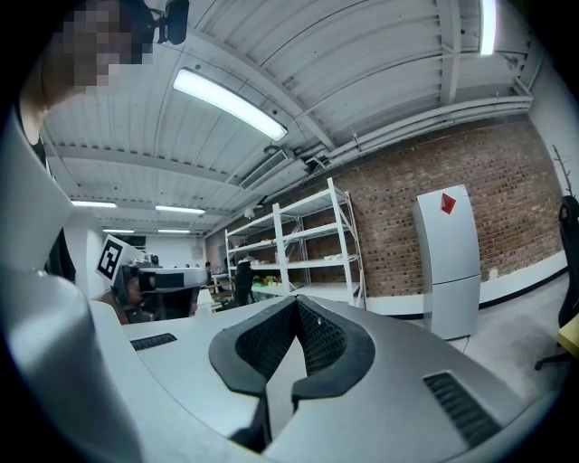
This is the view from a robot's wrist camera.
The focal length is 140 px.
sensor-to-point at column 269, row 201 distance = 10.7 ft
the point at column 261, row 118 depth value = 3.7 ft
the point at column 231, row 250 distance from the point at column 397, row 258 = 11.1 ft
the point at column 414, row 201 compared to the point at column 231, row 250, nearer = the point at column 414, row 201
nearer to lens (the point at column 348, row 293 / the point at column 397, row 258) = the point at column 348, row 293
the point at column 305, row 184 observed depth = 8.7 ft
